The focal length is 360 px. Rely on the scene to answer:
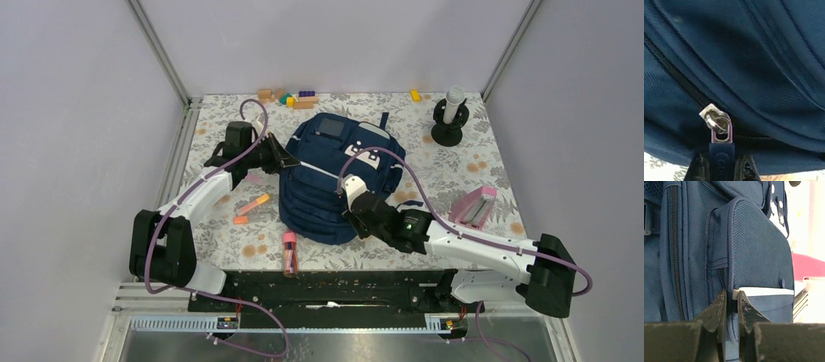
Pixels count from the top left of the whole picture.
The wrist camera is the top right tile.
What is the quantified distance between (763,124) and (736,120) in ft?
0.03

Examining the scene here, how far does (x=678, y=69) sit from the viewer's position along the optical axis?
0.12 meters

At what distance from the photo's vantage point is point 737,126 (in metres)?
0.14

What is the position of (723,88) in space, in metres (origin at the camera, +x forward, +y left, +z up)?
(0.125, 0.004, 0.000)

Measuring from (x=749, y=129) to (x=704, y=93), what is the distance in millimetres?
23

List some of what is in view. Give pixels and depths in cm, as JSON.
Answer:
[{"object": "bag", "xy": [784, 16], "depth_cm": 11.7}]

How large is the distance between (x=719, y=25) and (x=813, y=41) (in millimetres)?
32

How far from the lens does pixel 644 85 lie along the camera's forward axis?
13.2cm

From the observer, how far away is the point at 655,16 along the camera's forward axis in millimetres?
116

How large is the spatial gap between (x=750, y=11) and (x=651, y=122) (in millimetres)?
57

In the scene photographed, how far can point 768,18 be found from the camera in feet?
0.39

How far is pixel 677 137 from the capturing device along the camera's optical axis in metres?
0.14

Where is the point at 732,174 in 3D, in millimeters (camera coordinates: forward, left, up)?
(114, 1, -28)

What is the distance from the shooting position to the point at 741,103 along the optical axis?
12.8 centimetres

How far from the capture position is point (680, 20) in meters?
0.12
